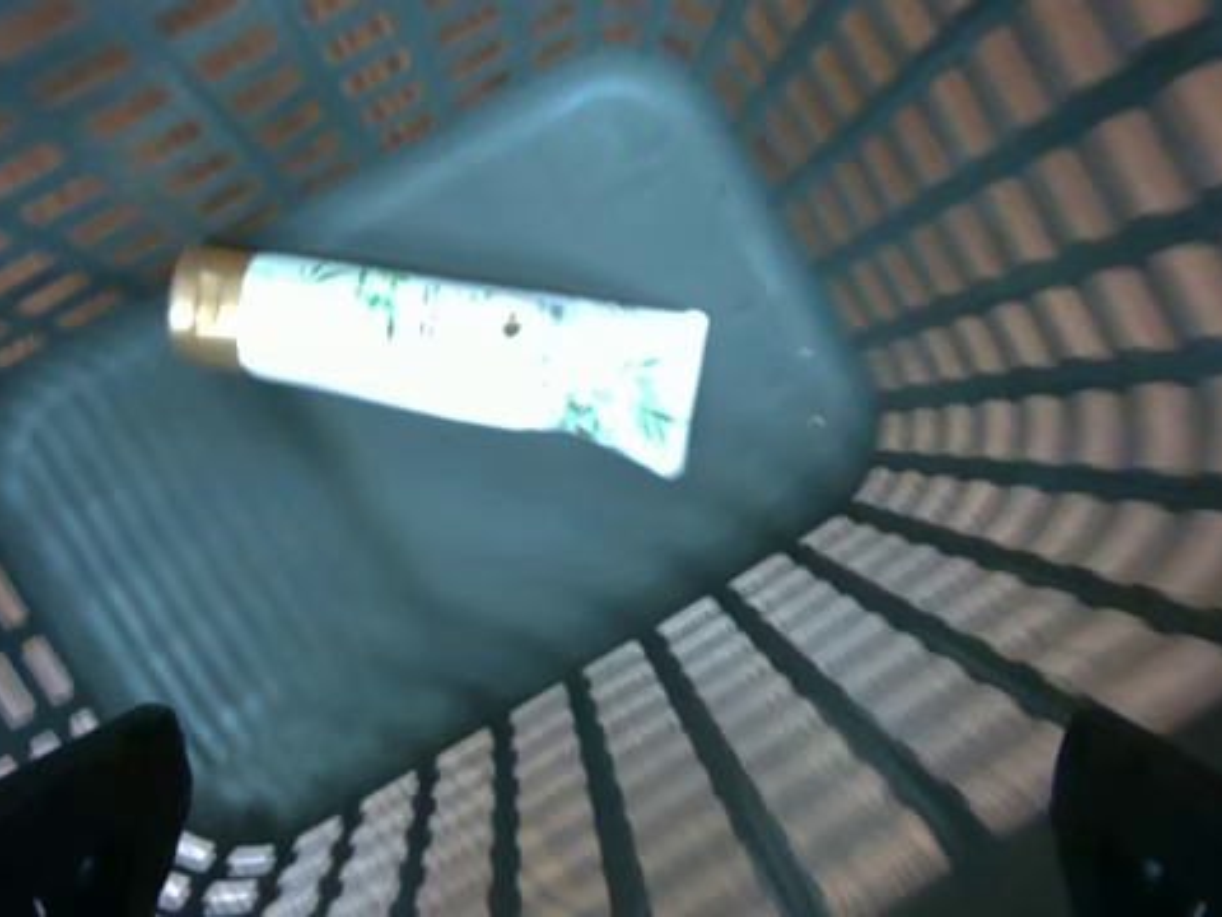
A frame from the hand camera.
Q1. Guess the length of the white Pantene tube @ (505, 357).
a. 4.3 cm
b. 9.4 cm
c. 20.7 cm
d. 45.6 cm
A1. c

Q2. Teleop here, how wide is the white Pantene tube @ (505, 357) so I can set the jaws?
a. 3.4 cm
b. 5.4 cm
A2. b

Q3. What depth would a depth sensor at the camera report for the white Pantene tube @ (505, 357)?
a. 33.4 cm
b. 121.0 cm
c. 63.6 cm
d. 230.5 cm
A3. a

